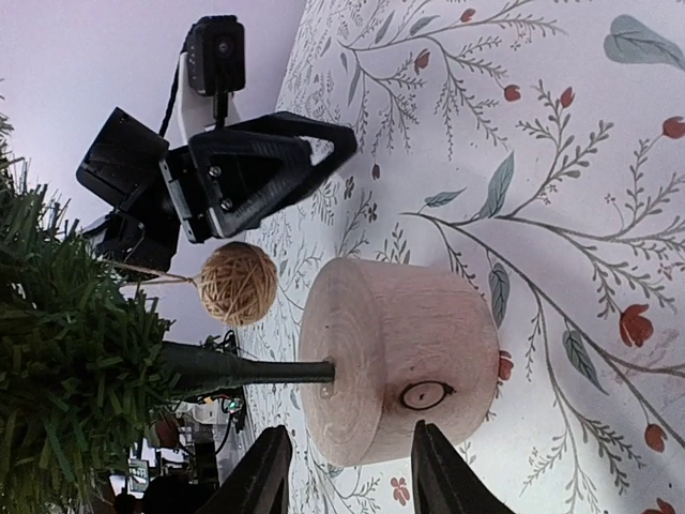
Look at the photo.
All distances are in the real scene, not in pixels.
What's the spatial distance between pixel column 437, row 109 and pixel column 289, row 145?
I'd say 7.7 cm.

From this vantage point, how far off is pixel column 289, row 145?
The depth is 17.6 cm.

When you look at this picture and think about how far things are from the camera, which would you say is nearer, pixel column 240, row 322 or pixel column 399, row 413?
Pixel column 399, row 413 is the nearer one.

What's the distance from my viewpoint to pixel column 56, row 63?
I'd estimate 45.0 cm.

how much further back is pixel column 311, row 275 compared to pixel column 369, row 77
6.0 cm farther.

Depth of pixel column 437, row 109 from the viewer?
Approximately 17.1 cm.

